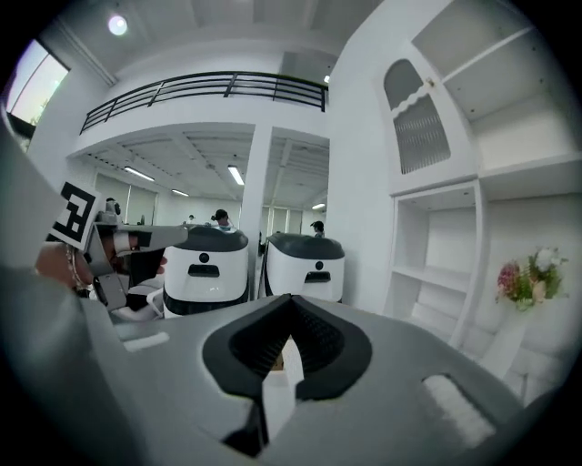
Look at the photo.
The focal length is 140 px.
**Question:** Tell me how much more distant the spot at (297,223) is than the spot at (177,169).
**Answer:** 3.71 meters

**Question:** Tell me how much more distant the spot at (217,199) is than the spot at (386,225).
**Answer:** 4.78 meters

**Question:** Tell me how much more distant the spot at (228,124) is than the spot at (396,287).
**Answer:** 0.94 meters

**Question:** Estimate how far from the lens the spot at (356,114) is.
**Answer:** 0.94 meters

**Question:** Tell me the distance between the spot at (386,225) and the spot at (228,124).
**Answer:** 1.92 meters

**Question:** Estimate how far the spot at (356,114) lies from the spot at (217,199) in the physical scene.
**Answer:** 5.90 meters

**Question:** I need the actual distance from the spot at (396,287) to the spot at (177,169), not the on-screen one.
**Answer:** 4.71 meters

